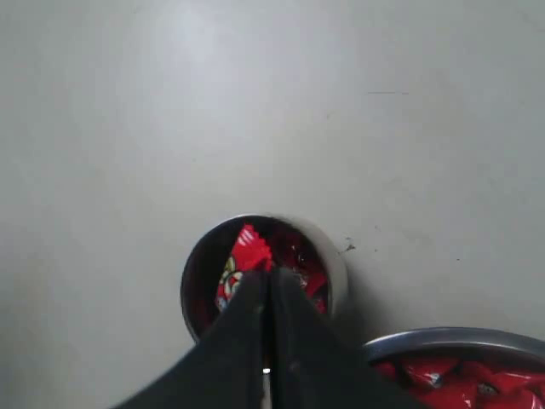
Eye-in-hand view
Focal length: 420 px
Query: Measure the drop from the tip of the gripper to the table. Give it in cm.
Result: The tips are 13.5 cm up.
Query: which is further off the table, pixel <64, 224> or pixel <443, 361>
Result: Pixel <443, 361> is higher.
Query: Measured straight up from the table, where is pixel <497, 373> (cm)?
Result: It's 2.0 cm up.
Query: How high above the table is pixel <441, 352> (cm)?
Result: It's 2.5 cm up.
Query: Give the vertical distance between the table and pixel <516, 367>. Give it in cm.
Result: It's 2.0 cm up.
